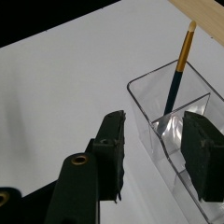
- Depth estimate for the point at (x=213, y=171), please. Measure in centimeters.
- 7.0cm.
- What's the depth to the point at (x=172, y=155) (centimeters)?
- 23.7cm.
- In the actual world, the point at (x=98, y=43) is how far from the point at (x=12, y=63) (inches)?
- 6.4in.
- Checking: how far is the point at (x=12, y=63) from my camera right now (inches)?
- 15.4in.
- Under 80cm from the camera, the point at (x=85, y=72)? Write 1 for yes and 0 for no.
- 1
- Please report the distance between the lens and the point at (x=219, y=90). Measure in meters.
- 0.274m.
